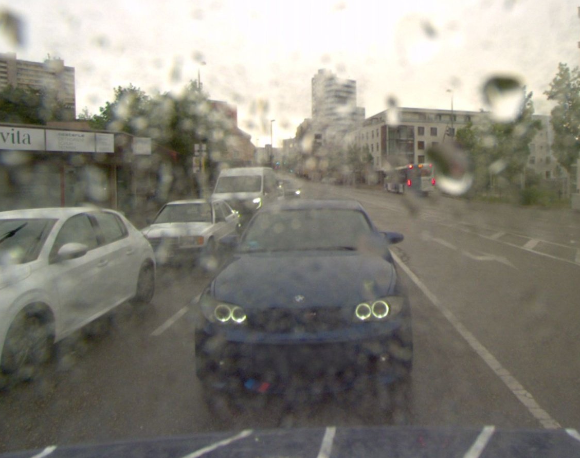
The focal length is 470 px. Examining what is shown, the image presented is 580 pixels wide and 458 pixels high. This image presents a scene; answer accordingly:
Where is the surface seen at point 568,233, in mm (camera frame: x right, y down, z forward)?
(8614, 146, 13698)

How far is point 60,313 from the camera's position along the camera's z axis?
188 inches

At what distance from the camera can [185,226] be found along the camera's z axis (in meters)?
10.9

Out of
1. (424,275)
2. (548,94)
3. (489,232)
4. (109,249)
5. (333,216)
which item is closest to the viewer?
(333,216)

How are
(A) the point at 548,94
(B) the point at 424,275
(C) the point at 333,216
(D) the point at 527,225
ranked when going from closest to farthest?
(C) the point at 333,216 < (B) the point at 424,275 < (D) the point at 527,225 < (A) the point at 548,94

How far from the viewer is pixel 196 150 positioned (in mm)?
41198

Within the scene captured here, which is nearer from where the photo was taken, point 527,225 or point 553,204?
point 527,225

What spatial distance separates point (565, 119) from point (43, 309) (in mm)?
24360

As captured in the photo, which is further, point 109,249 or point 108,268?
point 109,249

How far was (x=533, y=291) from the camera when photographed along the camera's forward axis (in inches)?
272

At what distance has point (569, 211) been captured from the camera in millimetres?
21218

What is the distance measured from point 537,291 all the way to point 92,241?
622 cm

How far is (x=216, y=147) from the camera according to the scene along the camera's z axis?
155ft

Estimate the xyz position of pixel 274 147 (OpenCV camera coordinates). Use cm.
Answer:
(-179, -1137, 6493)

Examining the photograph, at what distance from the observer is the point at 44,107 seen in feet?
202

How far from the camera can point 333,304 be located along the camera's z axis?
3544mm

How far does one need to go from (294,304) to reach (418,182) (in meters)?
42.2

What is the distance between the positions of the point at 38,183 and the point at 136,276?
51.7 feet

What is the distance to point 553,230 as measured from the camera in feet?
48.3

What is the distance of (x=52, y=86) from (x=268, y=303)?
84.6 meters

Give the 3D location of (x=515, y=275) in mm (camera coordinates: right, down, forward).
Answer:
(4062, 824, 8092)

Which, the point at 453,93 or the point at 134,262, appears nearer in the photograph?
the point at 134,262

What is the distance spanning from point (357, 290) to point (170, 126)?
143 ft
